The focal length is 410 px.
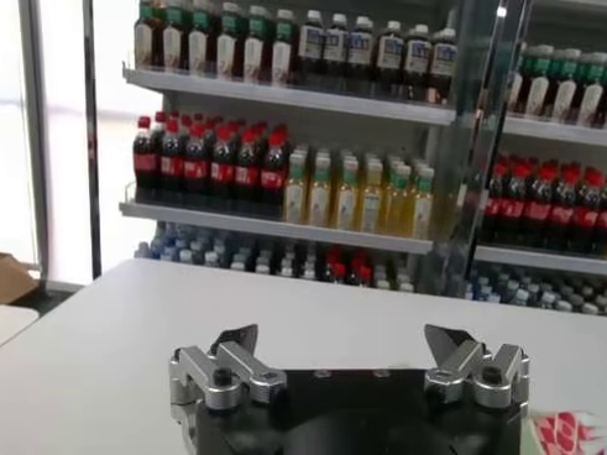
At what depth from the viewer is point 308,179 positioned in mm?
1153

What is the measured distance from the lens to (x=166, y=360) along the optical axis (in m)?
0.41

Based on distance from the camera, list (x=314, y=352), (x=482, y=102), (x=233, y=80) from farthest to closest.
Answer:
(x=233, y=80) → (x=482, y=102) → (x=314, y=352)

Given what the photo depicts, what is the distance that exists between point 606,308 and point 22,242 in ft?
7.82

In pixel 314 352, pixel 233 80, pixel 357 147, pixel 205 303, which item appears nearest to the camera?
pixel 314 352

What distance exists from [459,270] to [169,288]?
76.7 centimetres

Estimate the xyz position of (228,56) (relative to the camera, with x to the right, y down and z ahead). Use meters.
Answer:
(-0.197, -0.449, 1.084)

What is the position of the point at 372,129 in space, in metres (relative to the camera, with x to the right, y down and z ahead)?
(0.240, -0.338, 1.403)

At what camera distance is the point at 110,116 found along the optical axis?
1.73m

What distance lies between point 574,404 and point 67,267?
83.59 inches

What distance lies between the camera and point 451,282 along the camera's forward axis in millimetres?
1060

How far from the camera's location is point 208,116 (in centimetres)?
140.5

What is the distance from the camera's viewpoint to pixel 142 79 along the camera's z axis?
1.09 meters

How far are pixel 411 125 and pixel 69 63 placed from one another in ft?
4.62

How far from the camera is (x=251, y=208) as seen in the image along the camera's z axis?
116.1cm

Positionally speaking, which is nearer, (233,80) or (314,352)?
(314,352)

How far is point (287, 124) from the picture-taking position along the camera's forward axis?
1410 millimetres

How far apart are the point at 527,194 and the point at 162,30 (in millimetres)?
1090

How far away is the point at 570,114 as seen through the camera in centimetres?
109.2

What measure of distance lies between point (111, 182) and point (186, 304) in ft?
4.88

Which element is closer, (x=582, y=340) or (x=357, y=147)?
(x=582, y=340)

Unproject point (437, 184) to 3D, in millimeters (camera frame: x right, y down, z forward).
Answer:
(375, -119, 1131)
